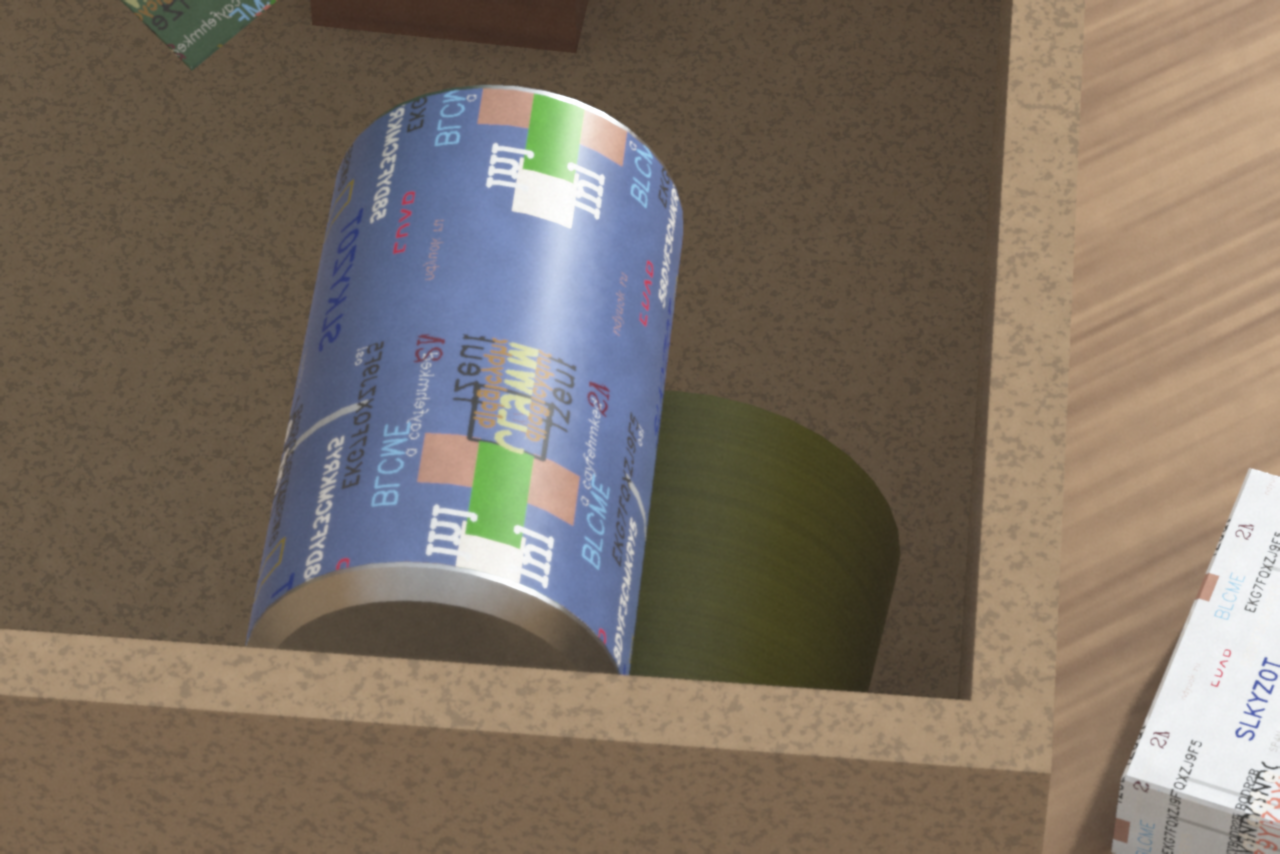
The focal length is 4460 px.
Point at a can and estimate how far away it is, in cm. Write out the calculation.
Pixel: (478, 391)
Opposite edges: (302, 357), (661, 401)
Size in the image = √((661 - 302)² + (401 - 357)²) = 362 px
Actual size ≈ 6.5 cm
Distance from the camera = focal length · actual size / size in the image = 4460 · 6.5 / 362 = 80.1 cm
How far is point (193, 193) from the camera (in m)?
1.004
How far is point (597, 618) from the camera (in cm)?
75.6
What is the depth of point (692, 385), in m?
0.966
